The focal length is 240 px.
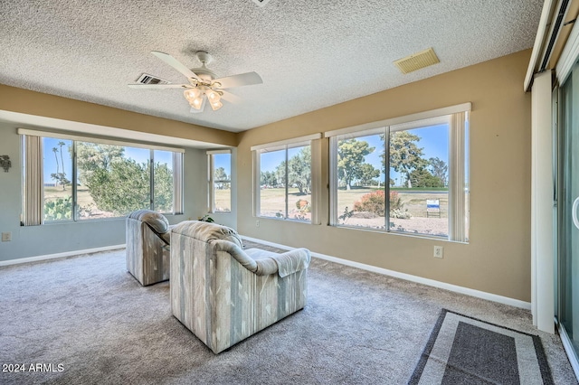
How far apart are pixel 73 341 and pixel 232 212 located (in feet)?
13.1

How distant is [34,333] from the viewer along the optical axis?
77.8 inches

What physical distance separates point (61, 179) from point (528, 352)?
643 cm

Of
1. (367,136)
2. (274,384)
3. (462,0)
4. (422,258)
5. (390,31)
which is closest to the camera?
(274,384)

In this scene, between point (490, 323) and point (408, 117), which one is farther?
point (408, 117)

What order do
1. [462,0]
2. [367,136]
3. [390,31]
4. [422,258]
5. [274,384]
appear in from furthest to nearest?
[367,136]
[422,258]
[390,31]
[462,0]
[274,384]

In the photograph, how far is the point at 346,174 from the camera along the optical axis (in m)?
3.83

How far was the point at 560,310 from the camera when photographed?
196cm

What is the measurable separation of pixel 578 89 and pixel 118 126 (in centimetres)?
531

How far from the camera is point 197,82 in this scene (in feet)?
7.61

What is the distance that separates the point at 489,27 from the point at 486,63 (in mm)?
684

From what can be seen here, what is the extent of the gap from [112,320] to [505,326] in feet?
11.4

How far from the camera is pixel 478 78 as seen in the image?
8.57 feet

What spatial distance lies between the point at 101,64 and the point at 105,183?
2926 millimetres

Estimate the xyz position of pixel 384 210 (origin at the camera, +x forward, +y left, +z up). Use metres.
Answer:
(3.40, -1.36, -0.25)

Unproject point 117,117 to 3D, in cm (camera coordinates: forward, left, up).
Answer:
(389, 280, 121)

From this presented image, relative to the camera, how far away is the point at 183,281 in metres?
2.02

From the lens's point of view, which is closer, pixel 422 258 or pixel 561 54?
pixel 561 54

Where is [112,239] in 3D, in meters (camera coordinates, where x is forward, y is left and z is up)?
(4.68, 3.46, -0.91)

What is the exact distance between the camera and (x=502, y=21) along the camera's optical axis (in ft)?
6.37

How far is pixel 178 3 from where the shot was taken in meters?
1.70

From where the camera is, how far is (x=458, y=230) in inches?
107
